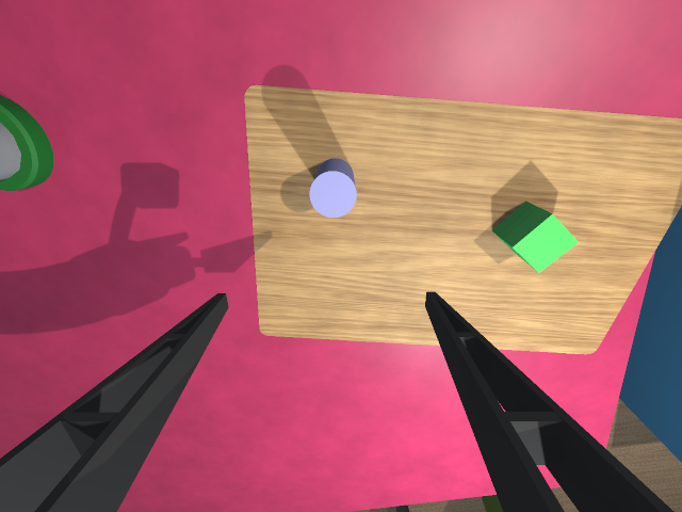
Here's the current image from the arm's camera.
Is the separation between the block at (x=535, y=236) and the camera under 20 centimetres?
A: No
B: Yes

A

Tell me how far it is between the block at (x=535, y=236) and the spot at (x=417, y=261).
A: 2.5 centimetres
B: 5.5 centimetres
C: 1.2 centimetres
D: 12.1 centimetres

D

I'm wondering how far the cylinder at (x=334, y=189) is from the spot at (x=464, y=185).
A: 15.4 centimetres
B: 33.2 centimetres

A

How far back from the lens is the spot at (x=653, y=271)?
A: 313.9 centimetres
B: 96.6 centimetres
C: 53.6 centimetres
D: 174.1 centimetres

C

Is the cylinder at (x=334, y=189) nearer the camera than the spot at (x=602, y=171), or is it the reverse?
A: the cylinder at (x=334, y=189)
B: the spot at (x=602, y=171)

A

The spot at (x=114, y=219) and the spot at (x=342, y=421): which of them is farther from the lens?
A: the spot at (x=342, y=421)
B: the spot at (x=114, y=219)

A

